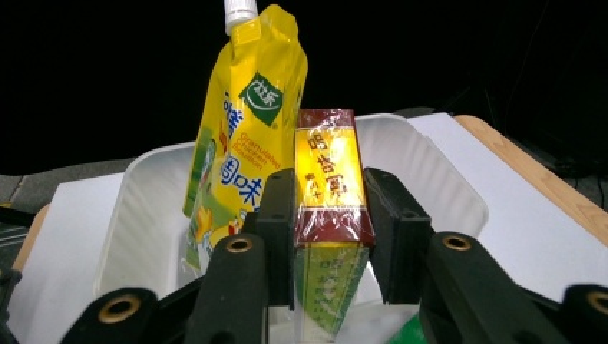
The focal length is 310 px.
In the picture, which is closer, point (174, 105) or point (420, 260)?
point (420, 260)

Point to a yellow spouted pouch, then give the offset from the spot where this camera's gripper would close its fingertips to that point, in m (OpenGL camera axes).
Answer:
(244, 122), offset (-0.043, 0.035, -0.066)

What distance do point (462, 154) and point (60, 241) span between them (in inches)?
17.46

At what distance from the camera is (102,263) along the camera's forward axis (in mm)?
176

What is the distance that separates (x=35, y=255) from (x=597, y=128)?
5.335ft

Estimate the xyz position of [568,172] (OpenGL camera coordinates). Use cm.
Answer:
(111.2, -0.3, -129.8)

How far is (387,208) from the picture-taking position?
0.08 meters

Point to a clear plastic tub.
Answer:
[430,178]

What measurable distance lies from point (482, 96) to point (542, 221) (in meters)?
1.13

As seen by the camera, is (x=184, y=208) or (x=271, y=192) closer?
(x=271, y=192)

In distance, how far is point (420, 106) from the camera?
1.45 m

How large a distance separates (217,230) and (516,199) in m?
0.30

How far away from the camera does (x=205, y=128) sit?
241 millimetres

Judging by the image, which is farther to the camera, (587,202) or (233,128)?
(587,202)

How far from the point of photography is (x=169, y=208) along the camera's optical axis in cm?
28.8

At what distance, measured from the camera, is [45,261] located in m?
0.28

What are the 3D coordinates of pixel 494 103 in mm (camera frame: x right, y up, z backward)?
(782, 280, -1273)

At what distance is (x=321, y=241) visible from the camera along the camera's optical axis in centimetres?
8.2

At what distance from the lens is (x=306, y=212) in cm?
8.8

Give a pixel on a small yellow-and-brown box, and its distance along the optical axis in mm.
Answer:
(333,178), 95 mm
